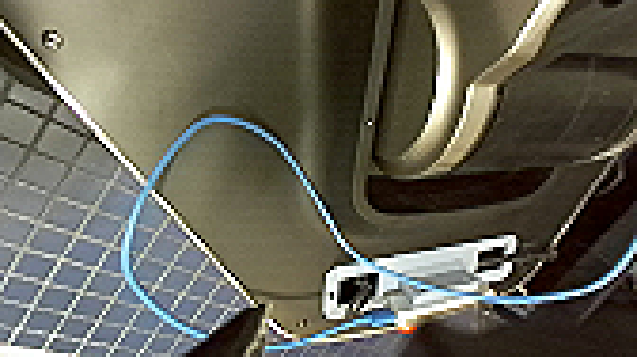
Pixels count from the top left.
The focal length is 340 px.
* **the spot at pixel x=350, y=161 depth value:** 23.8 centimeters
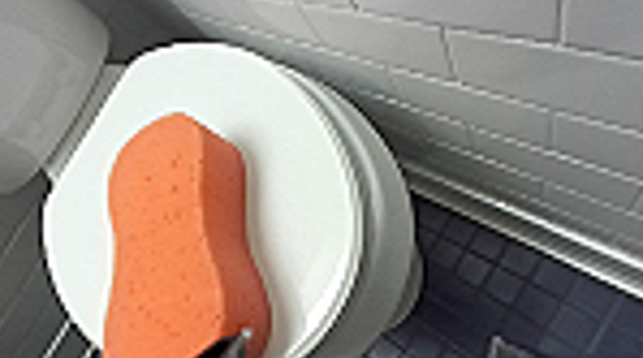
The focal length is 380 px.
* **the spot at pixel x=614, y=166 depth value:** 33.7 centimeters
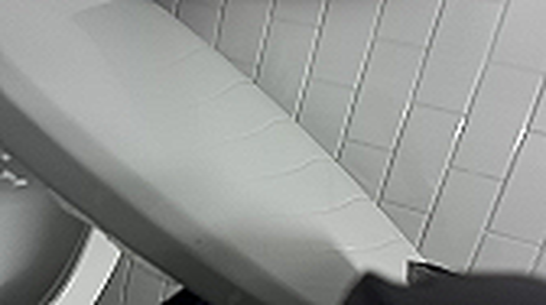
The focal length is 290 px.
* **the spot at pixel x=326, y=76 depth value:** 43.8 centimeters
